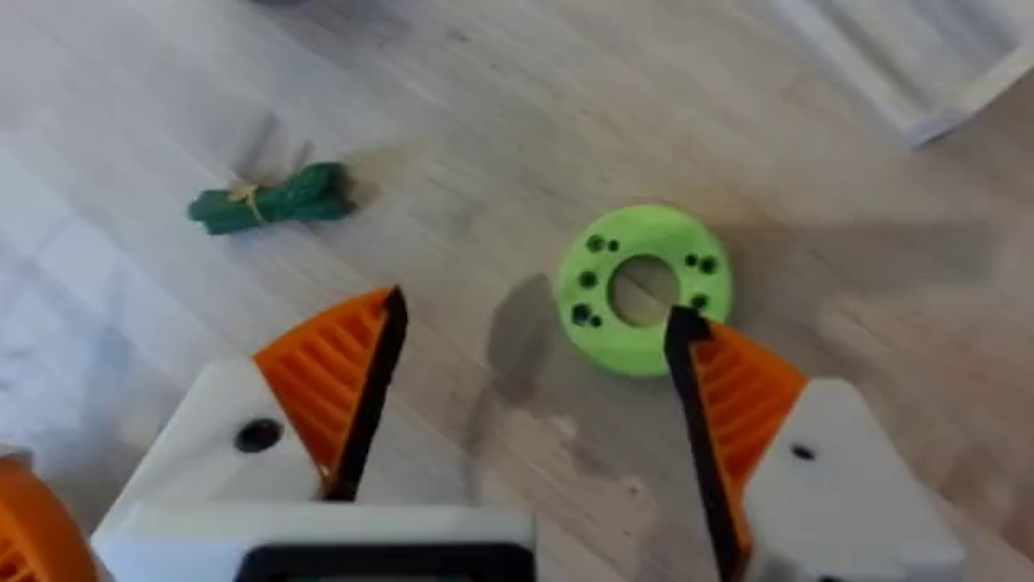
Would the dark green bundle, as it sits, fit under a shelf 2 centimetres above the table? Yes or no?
No.

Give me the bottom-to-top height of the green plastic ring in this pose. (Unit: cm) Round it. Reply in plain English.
The green plastic ring rises 2 centimetres from the table.

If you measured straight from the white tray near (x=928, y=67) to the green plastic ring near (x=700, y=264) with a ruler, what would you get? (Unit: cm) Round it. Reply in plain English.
Measured point to point, the white tray near (x=928, y=67) and the green plastic ring near (x=700, y=264) are 13 centimetres apart.

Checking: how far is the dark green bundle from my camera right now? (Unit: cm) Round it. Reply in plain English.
The dark green bundle is at a depth of 34 centimetres.

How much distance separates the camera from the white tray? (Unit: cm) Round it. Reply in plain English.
The image puts the white tray at a depth of 27 centimetres.

